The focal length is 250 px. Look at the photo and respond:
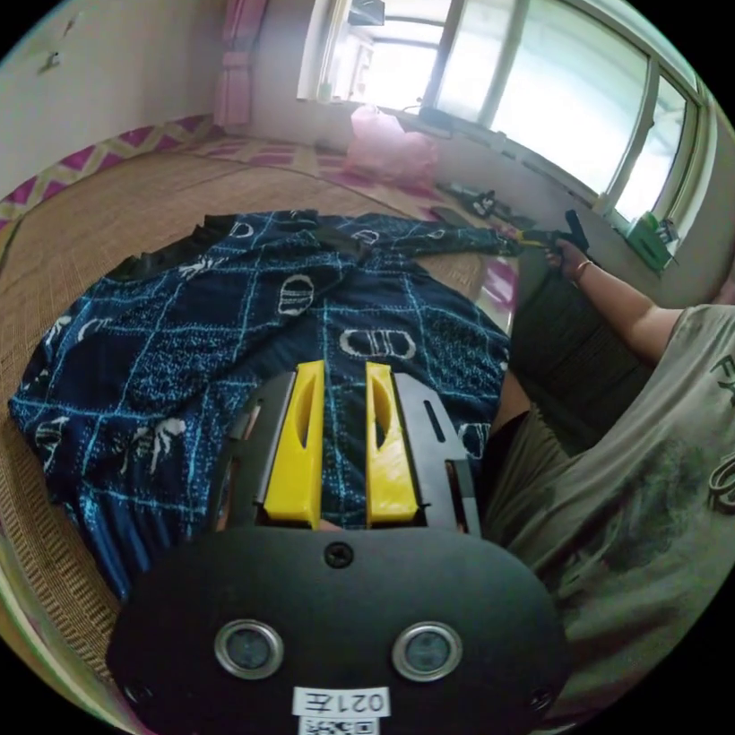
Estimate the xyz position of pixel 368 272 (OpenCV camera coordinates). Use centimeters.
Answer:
(0.4, -18.5, 47.3)

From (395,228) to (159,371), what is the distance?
24.14 inches

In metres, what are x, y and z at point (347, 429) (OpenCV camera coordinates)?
(-0.022, 0.069, 0.277)

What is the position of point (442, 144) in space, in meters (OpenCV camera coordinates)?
(0.456, -1.257, 1.074)

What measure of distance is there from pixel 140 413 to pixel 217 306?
196 millimetres

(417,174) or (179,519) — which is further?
(417,174)

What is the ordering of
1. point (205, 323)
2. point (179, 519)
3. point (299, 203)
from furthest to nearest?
point (299, 203) → point (205, 323) → point (179, 519)

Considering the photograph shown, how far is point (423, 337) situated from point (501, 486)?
1.340 feet

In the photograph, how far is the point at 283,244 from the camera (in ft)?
1.445

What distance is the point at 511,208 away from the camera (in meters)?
1.133

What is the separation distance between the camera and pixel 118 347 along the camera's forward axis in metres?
0.255

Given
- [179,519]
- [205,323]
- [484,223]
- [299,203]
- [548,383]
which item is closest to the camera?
[179,519]

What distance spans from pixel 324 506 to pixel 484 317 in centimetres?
43.9

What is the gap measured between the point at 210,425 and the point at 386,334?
0.262m

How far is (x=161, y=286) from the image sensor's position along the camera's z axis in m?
0.332

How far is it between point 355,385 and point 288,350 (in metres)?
0.102

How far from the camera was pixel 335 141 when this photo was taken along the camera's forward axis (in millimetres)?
1288

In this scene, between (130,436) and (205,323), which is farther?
(205,323)

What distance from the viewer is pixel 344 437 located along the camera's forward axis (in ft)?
0.890

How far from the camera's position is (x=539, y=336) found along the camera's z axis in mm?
1477

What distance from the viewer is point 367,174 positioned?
0.972 metres

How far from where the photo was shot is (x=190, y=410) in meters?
0.244

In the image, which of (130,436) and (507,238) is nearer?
(130,436)
